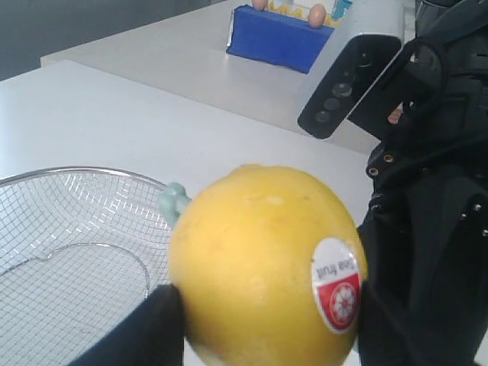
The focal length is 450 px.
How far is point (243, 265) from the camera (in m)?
0.102
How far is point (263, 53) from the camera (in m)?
1.089
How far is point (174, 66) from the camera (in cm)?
94.1
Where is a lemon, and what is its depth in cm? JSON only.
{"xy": [261, 281], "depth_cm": 10.0}
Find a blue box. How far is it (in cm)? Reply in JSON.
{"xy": [278, 37], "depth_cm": 106.1}
